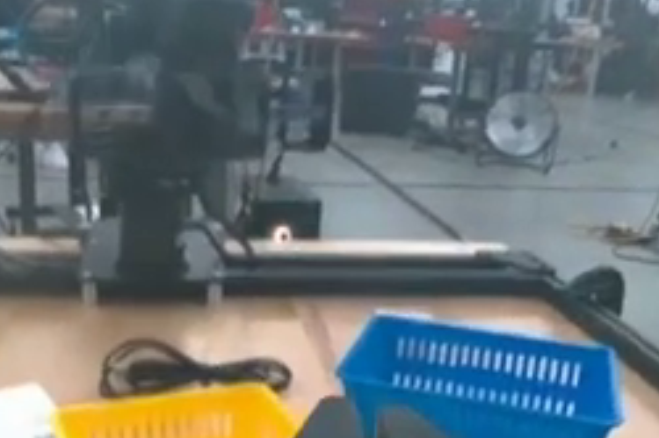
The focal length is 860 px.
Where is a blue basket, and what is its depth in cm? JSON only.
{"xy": [523, 434], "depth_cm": 45.3}
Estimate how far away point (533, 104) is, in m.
4.71
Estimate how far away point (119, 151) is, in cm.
56.0
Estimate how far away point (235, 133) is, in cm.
52.0
